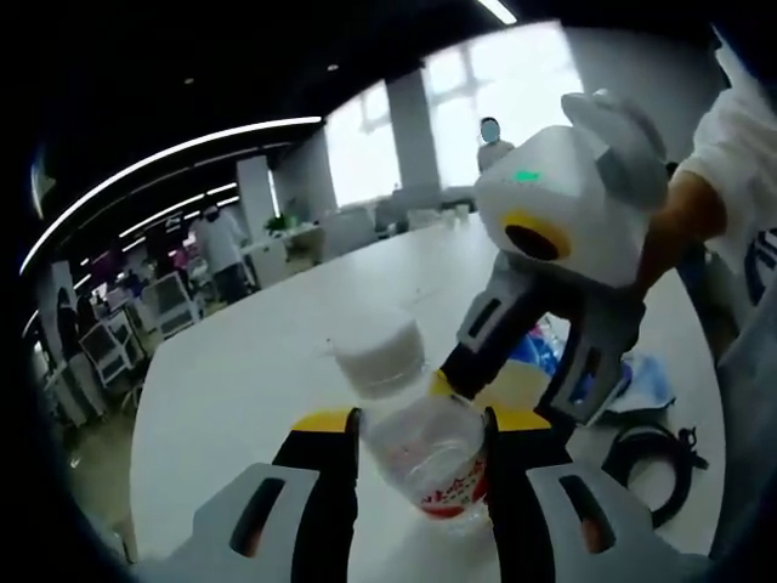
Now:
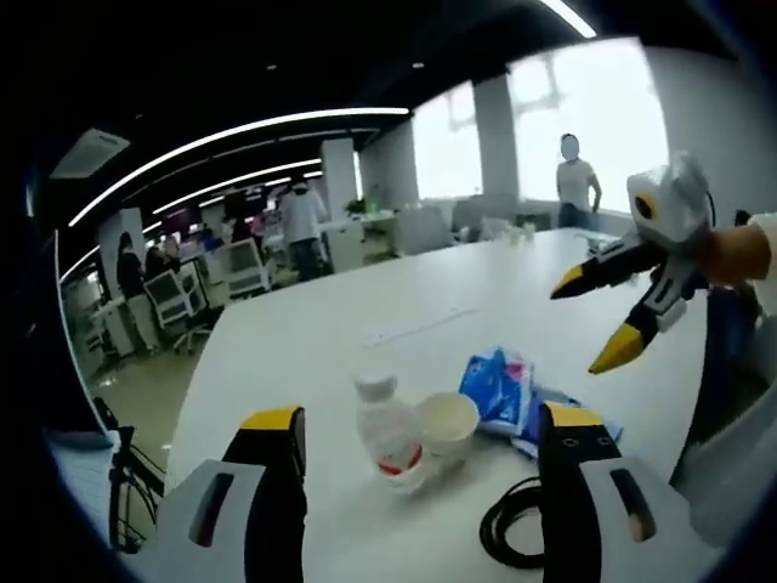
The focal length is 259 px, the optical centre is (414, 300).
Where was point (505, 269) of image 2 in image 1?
[454, 246]
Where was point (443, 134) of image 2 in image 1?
[357, 136]
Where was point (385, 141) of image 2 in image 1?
[298, 154]
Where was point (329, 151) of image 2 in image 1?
[244, 172]
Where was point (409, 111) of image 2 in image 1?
[322, 118]
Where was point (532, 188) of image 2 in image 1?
[453, 176]
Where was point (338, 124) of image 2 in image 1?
[251, 141]
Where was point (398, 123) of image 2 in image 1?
[311, 133]
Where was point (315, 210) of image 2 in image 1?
[235, 235]
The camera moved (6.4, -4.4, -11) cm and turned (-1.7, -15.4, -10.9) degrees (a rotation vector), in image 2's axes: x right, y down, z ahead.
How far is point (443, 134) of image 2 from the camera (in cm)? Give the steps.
In image 1: (357, 136)
Lens distortion: too large to triangulate
Estimated depth ≈ 332.4 cm
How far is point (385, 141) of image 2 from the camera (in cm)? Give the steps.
In image 1: (298, 154)
Lens distortion: too large to triangulate
Estimated depth ≈ 473.9 cm
